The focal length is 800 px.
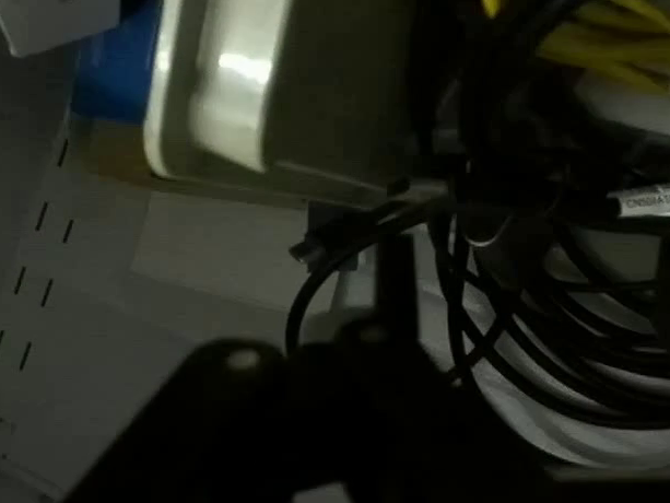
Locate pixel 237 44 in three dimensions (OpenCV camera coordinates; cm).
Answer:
(-1.8, -3.9, 15.4)

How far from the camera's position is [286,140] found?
0.165 m

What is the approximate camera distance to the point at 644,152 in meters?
0.240

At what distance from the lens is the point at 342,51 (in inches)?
6.99

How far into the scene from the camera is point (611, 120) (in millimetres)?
234

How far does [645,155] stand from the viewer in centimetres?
24.0

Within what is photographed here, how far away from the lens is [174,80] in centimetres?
15.3

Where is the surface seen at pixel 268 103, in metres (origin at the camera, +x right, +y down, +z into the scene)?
(-0.013, -0.028, 0.155)

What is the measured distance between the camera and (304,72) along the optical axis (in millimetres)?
164

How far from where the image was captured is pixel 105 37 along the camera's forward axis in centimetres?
36.5

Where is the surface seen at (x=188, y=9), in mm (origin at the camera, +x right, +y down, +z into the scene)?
(-27, -45, 151)

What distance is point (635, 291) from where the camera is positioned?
11.17 inches
